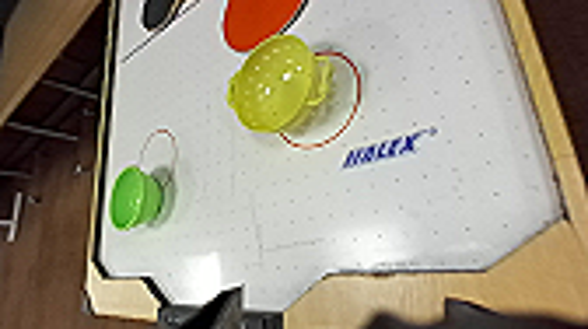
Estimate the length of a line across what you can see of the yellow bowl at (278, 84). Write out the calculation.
Actual size ≈ 12.0 cm
Endpoints: (241, 122), (310, 53)
Size in the image = √((310 − 241)² + (122 − 53)²) = 98 px
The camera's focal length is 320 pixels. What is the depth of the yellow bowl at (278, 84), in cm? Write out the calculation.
Distance from the camera = focal length × actual size ÷ size in the image = 320 × 12.0 ÷ 98 = 39.2 cm
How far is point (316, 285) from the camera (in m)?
0.324
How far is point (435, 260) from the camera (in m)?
0.273
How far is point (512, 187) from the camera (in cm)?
24.8
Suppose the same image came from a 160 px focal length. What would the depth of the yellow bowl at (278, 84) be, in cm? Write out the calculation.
Distance from the camera = focal length × actual size ÷ size in the image = 160 × 12.0 ÷ 98 = 19.6 cm
